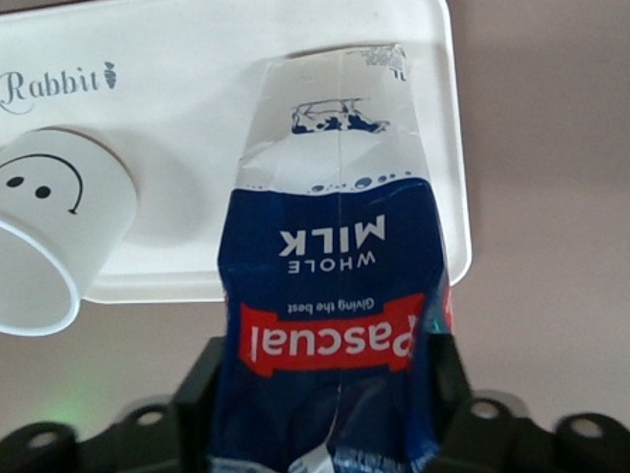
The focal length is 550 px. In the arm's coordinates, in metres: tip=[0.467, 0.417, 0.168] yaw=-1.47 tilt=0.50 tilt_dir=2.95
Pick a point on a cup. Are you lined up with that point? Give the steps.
Cup: pixel (10, 249)
Spot straight below the gripper: (388, 101)
Offset right in the image ≈ -0.215 m
Offset up in the image ≈ -0.078 m
Image right, in the arm's axes = (cos(yaw), sin(yaw)) = (cos(-1.47), sin(-1.47)) = (0.101, -0.995)
Image up, in the arm's axes = (-sin(yaw), cos(yaw)) = (0.995, 0.101)
Move = offset right × image right + offset up × image up = -0.215 × (0.101, -0.995) + (-0.078) × (0.995, 0.101) = (-0.099, 0.206) m
Target = tip + move = (0.467, 0.417) + (-0.099, 0.206) = (0.368, 0.623) m
Distance to move = √((-0.099)² + 0.206²) = 0.229 m
Lined up (within 0.02 m)? 0.229 ≥ 0.02, so no
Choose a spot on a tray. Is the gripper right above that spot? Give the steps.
Tray: pixel (155, 72)
Spot straight below the gripper: (388, 101)
Offset right in the image ≈ -0.129 m
Offset up in the image ≈ 0.014 m
Image right, in the arm's axes = (cos(yaw), sin(yaw)) = (cos(-1.47), sin(-1.47)) = (0.101, -0.995)
Image up, in the arm's axes = (-sin(yaw), cos(yaw)) = (0.995, 0.101)
Move = offset right × image right + offset up × image up = -0.129 × (0.101, -0.995) + 0.014 × (0.995, 0.101) = (0.001, 0.130) m
Target = tip + move = (0.467, 0.417) + (0.001, 0.130) = (0.468, 0.547) m
Distance to move = √(0.001² + 0.130²) = 0.130 m
Lined up (within 0.02 m)? 0.130 ≥ 0.02, so no
